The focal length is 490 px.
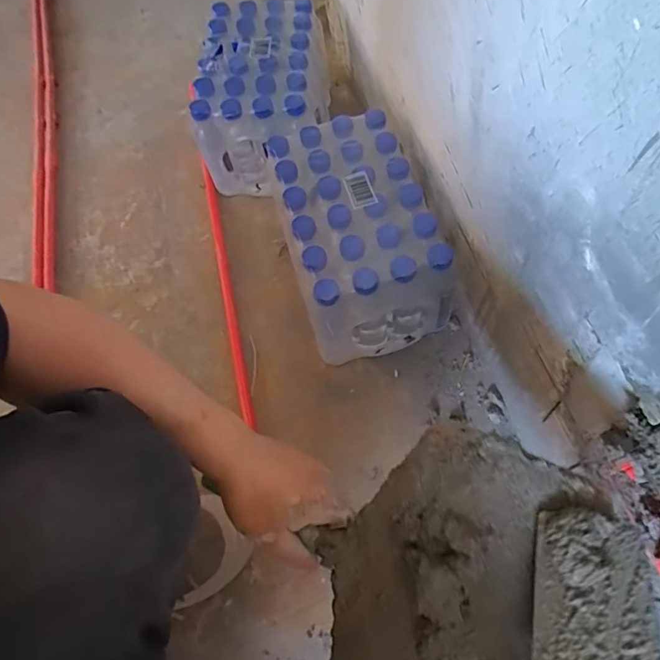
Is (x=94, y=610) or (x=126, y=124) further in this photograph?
(x=126, y=124)

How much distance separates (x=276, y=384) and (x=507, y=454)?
44.7cm

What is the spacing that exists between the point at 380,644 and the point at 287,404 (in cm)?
38.6

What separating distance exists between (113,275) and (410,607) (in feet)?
2.301

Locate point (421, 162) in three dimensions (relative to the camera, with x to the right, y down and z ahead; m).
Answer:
(0.134, -0.244, 0.685)

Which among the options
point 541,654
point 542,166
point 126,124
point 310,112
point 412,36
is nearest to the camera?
point 541,654

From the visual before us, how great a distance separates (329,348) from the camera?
68.9 centimetres

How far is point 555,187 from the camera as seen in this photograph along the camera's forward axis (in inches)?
14.71

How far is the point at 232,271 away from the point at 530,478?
633 millimetres

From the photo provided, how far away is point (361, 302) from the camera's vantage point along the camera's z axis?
624 millimetres

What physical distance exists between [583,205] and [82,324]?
15.12 inches

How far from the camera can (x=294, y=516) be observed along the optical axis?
400mm

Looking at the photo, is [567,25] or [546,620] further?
[546,620]

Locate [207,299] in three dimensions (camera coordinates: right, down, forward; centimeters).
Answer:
(-19.7, -5.2, 81.5)

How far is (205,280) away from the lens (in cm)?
82.3

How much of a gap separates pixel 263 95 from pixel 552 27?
52.3 cm

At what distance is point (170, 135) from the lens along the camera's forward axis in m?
1.013

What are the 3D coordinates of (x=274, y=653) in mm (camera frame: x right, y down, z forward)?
(-62, 375, 617)

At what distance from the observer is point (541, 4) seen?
0.307 meters

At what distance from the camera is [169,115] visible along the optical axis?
1.002 meters

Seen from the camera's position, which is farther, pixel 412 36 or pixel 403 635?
pixel 412 36

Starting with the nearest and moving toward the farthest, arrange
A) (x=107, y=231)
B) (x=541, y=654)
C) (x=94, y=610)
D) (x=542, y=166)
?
(x=94, y=610)
(x=541, y=654)
(x=542, y=166)
(x=107, y=231)

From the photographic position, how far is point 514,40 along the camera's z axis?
1.155ft
